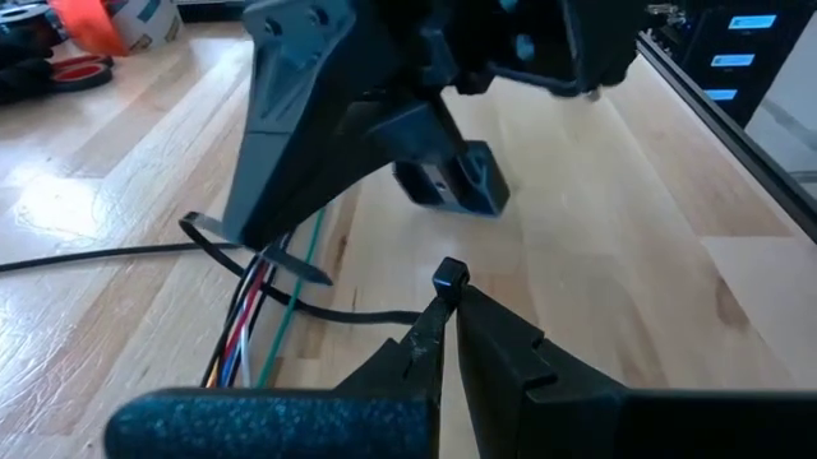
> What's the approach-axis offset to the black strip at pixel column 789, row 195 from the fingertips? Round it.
5 in
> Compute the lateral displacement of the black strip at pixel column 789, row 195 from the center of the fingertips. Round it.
right by 8 in
